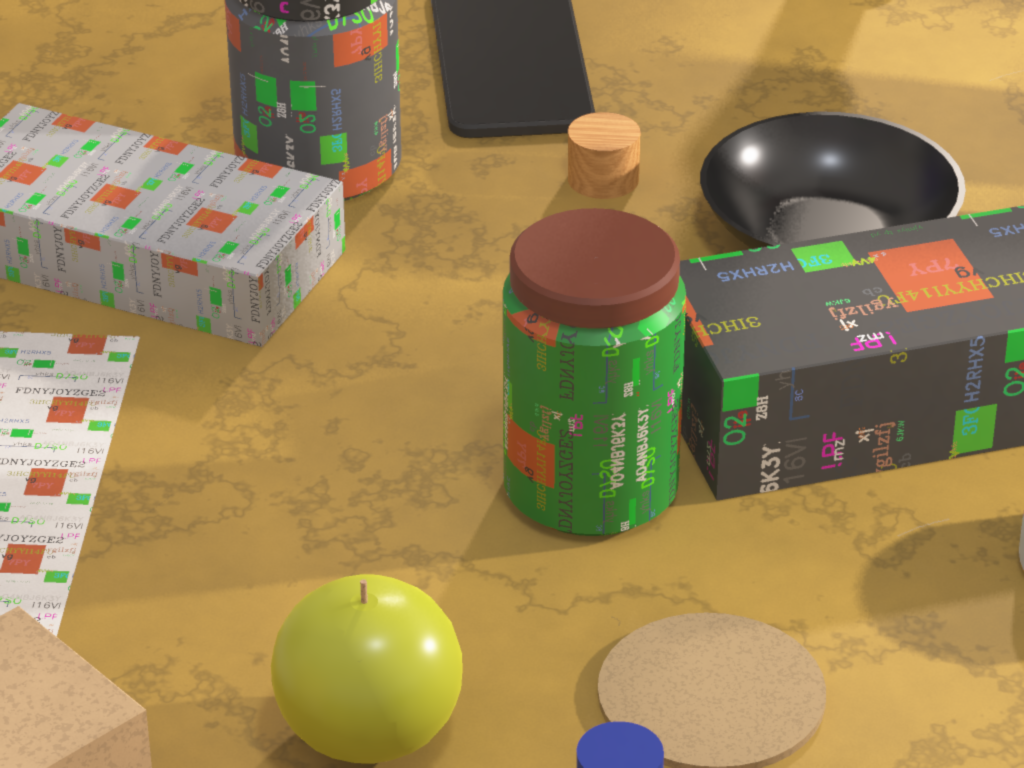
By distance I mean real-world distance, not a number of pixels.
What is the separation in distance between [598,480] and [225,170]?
0.952 feet

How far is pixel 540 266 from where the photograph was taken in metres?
1.277

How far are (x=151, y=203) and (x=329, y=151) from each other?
0.324 ft

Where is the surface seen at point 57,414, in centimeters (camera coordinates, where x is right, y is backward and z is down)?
(-20.5, -140.3, 1.4)

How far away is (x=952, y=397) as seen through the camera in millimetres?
1354

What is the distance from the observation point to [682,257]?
150.3 cm

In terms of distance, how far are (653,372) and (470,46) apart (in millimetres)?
411

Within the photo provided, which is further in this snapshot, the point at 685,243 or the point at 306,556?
the point at 685,243

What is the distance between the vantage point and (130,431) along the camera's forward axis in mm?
1394

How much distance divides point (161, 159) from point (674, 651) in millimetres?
395

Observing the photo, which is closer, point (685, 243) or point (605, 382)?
point (605, 382)

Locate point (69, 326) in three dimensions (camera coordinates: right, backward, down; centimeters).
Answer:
(-20.8, -145.9, -2.7)

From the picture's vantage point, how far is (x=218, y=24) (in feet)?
5.525

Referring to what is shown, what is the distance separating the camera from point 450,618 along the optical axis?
1.291m

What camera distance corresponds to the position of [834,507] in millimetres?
1349

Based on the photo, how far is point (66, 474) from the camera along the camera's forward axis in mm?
1368
